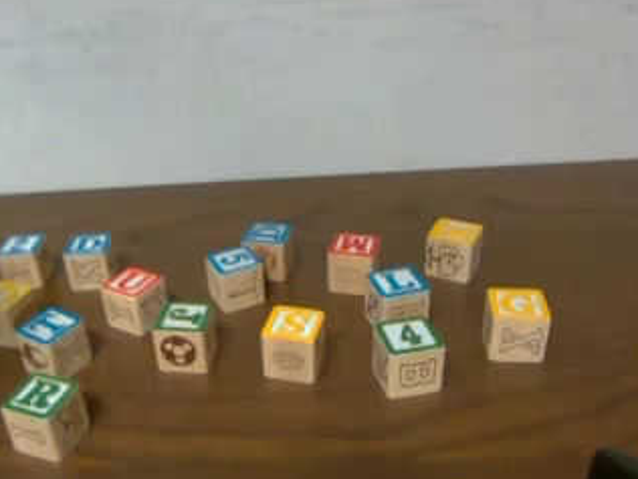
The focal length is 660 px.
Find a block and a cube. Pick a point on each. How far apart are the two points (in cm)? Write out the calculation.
Block: pixel (45, 415), depth ≈ 31.7 cm
Cube: pixel (295, 324), depth ≈ 36.3 cm
Gap in the image plane ≈ 13.2 cm
Depth gap = 36.3 - 31.7 = 4.6 cm
Distance = √(gap in the image plane² + depth gap²) = √(13.2² + 4.6²) = 14.0 cm
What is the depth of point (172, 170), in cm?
62.1
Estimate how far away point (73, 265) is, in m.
0.462
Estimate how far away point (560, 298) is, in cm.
41.4
